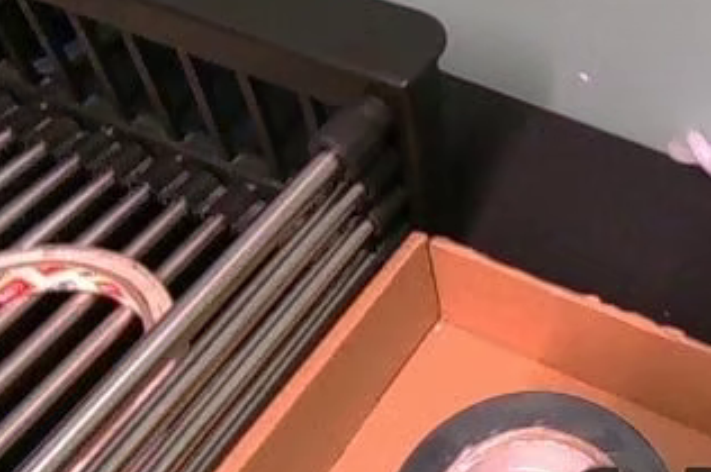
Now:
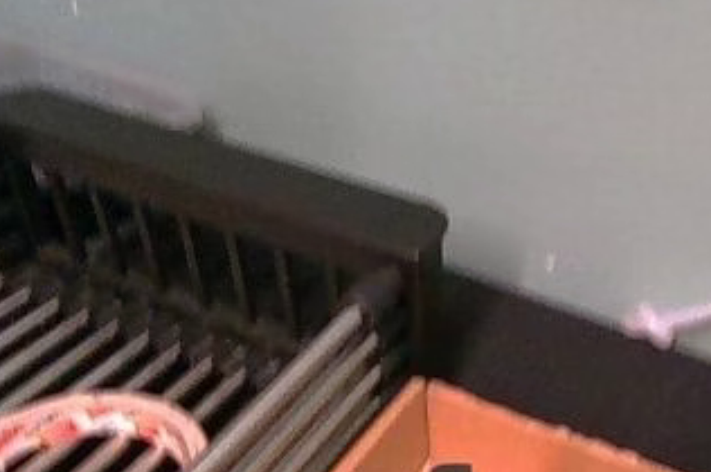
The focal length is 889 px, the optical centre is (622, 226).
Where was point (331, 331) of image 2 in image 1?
[306, 181]
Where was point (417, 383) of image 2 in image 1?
[418, 239]
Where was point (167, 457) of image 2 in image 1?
[135, 318]
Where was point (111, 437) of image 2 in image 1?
[72, 294]
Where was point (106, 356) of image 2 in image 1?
[65, 200]
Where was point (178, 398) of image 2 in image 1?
[145, 253]
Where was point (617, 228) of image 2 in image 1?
[662, 37]
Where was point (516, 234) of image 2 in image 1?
[541, 44]
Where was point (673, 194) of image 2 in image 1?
out of view
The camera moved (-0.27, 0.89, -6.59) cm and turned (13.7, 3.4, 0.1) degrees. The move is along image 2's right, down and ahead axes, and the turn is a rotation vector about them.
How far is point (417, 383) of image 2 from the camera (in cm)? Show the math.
Match in image 1: (418, 239)
Lens distortion: small
With the camera's turn undone = (418, 239) rotated by (-13.7, -3.4, -0.1) degrees = (354, 459)
Parallax in y = 459 − 383 = 76 px
Pixels from centre = 459 − 226 = 233 px
Depth = (focal length × move down − pixels from centre × move ahead) / parallax = (889 × 0.89 − 233 × (-6.59)) / 76 = (791.21 − (-1535.47)) / 76 = 2326.68 / 76 = 30.6 cm
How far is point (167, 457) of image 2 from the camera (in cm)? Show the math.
Match in image 1: (135, 318)
Lens distortion: small
With the camera's turn undone = (135, 318) rotated by (-13.7, -3.4, -0.1) degrees = (33, 552)
Parallax in x = 33 − 167 = -134 px
Pixels from centre = 33 − 622 = -589 px
Depth = (focal length × move right − pixels from centre × move ahead) / parallax = (889 × (-0.27) − (-589) × (-6.59)) / (-134) = (-240.03 − 3881.51) / (-134) = -4121.54 / (-134) = 30.8 cm
